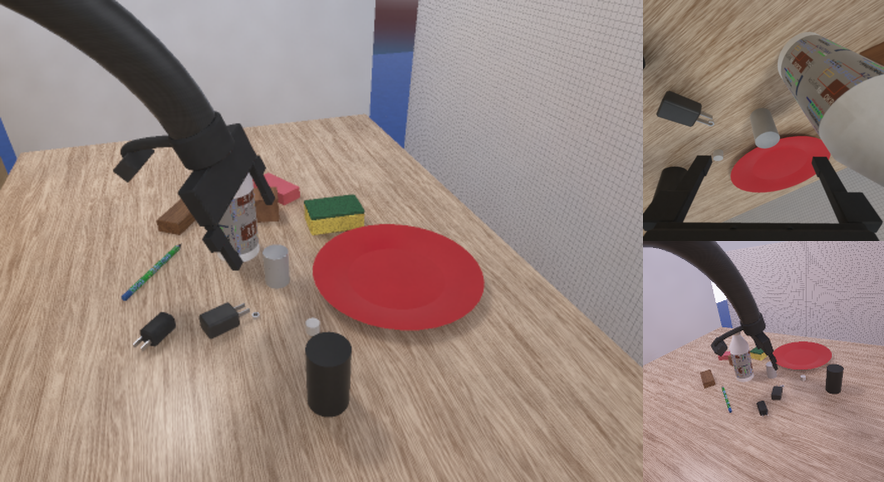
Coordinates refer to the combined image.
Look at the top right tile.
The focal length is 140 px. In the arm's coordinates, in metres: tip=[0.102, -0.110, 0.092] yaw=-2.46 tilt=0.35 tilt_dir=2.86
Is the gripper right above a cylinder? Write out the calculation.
Cylinder: at (764, 128)
Where the gripper would land: (750, 108)
Gap right in the image ≈ 0.012 m
Gap up in the image ≈ -0.002 m
Image right, in the arm's axes = (cos(yaw), sin(yaw)) = (cos(-2.46), sin(-2.46)) = (-0.777, -0.630)
Image up, in the arm's axes = (-sin(yaw), cos(yaw)) = (0.630, -0.777)
Move = gap right × image right + gap up × image up = 0.012 × (-0.777, -0.630) + (-0.002) × (0.630, -0.777) = (-0.011, -0.006) m
Goal = tip + move = (0.102, -0.110) + (-0.011, -0.006) = (0.091, -0.116) m
Length of the move = √((-0.011)² + (-0.006)²) = 0.013 m
Lined up (within 0.02 m)? 0.013 < 0.02, so yes
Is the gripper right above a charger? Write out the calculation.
Charger: at (681, 109)
Where the gripper would land: (750, 108)
Gap right in the image ≈ -0.086 m
Gap up in the image ≈ 0.027 m
Image right, in the arm's axes = (cos(yaw), sin(yaw)) = (cos(-2.46), sin(-2.46)) = (-0.777, -0.630)
Image up, in the arm's axes = (-sin(yaw), cos(yaw)) = (0.630, -0.777)
Move = gap right × image right + gap up × image up = -0.086 × (-0.777, -0.630) + 0.027 × (0.630, -0.777) = (0.084, 0.033) m
Goal = tip + move = (0.102, -0.110) + (0.084, 0.033) = (0.186, -0.077) m
Length of the move = √(0.084² + 0.033²) = 0.090 m
Lined up (within 0.02 m)? 0.090 ≥ 0.02, so no
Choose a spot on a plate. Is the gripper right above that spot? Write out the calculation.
Plate: at (778, 165)
Where the gripper would land: (750, 108)
Gap right in the image ≈ 0.060 m
Gap up in the image ≈ -0.181 m
Image right, in the arm's axes = (cos(yaw), sin(yaw)) = (cos(-2.46), sin(-2.46)) = (-0.777, -0.630)
Image up, in the arm's axes = (-sin(yaw), cos(yaw)) = (0.630, -0.777)
Move = gap right × image right + gap up × image up = 0.060 × (-0.777, -0.630) + (-0.181) × (0.630, -0.777) = (-0.161, 0.103) m
Goal = tip + move = (0.102, -0.110) + (-0.161, 0.103) = (-0.059, -0.007) m
Length of the move = √((-0.161)² + 0.103²) = 0.191 m
Lined up (within 0.02 m)? 0.191 ≥ 0.02, so no
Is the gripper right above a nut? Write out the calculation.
Nut: at (711, 121)
Where the gripper would land: (750, 108)
Gap right in the image ≈ -0.062 m
Gap up in the image ≈ -0.013 m
Image right, in the arm's axes = (cos(yaw), sin(yaw)) = (cos(-2.46), sin(-2.46)) = (-0.777, -0.630)
Image up, in the arm's axes = (-sin(yaw), cos(yaw)) = (0.630, -0.777)
Move = gap right × image right + gap up × image up = -0.062 × (-0.777, -0.630) + (-0.013) × (0.630, -0.777) = (0.040, 0.049) m
Goal = tip + move = (0.102, -0.110) + (0.040, 0.049) = (0.142, -0.061) m
Length of the move = √(0.040² + 0.049²) = 0.063 m
Lined up (within 0.02 m)? 0.063 ≥ 0.02, so no
